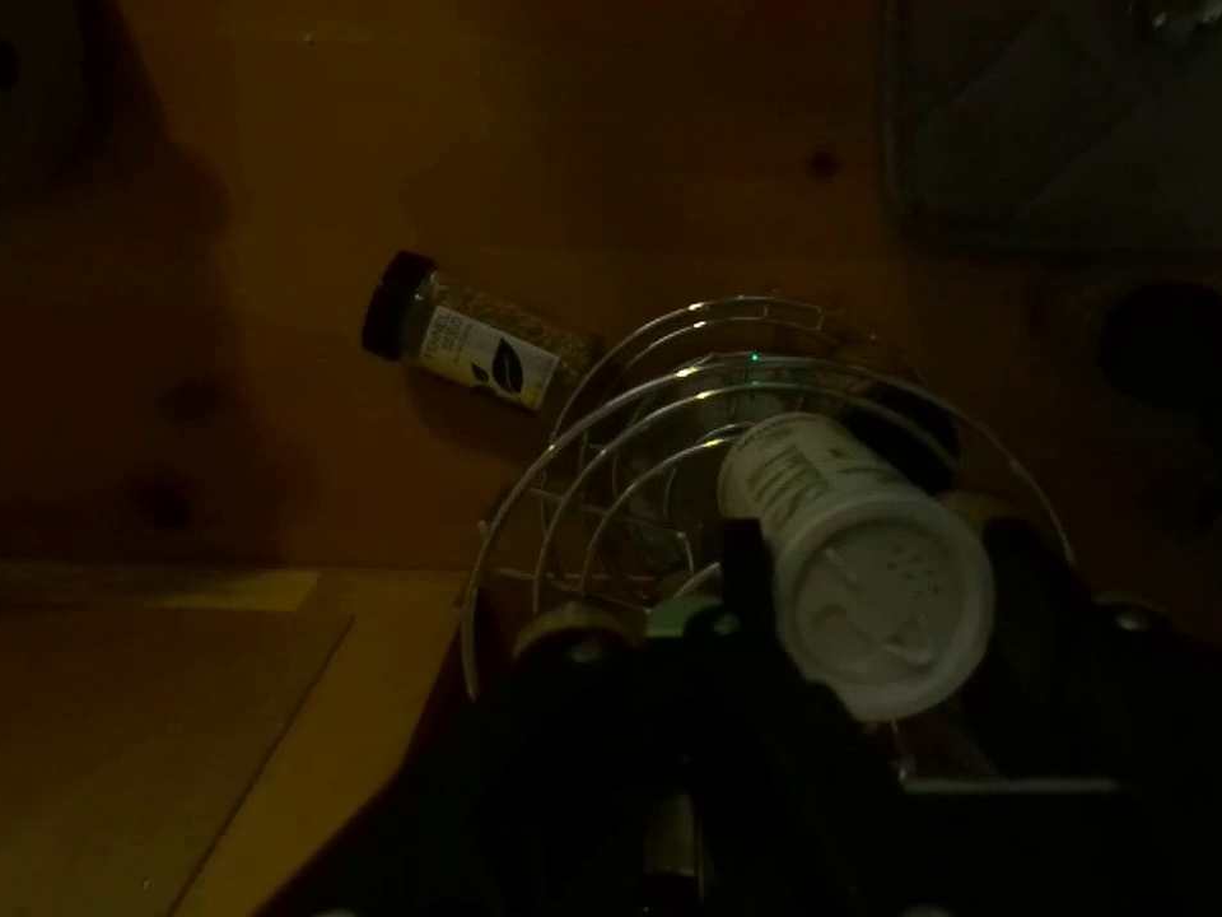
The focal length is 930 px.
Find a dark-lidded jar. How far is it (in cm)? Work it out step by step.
Position in the image: (441, 326)
Endpoints: (374, 293), (575, 390)
Size in the image = sqrt((575 - 374)^2 + (390 - 293)^2) = 223 px
Physical size ≈ 8.6 cm
Depth = focal length * physical size / size in the image = 930 * 8.6 / 223 = 35.9 cm
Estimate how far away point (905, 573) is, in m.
0.16
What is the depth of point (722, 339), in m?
0.41
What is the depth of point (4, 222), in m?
0.39
